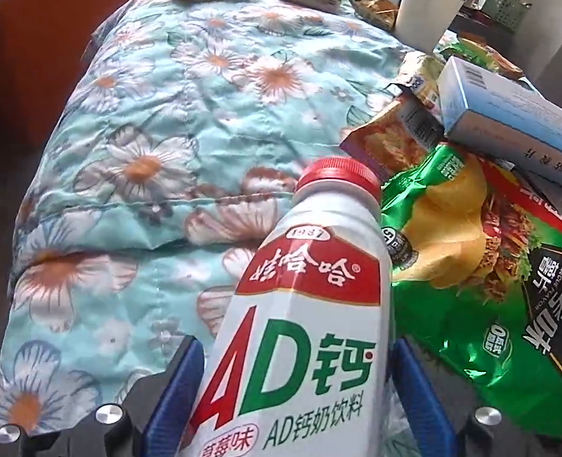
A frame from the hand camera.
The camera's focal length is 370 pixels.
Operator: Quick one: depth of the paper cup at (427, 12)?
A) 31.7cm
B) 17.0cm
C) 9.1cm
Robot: A
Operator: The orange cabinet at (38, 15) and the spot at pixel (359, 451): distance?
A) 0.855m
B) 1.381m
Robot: A
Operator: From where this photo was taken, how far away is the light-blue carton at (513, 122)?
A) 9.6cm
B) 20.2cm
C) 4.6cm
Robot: B
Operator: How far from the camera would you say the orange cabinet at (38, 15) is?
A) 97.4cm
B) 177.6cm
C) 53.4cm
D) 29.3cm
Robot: C
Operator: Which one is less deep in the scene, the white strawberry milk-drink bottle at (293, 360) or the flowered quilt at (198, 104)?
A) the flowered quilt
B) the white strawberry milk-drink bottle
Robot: B
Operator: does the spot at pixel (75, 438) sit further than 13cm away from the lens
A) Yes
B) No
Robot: B
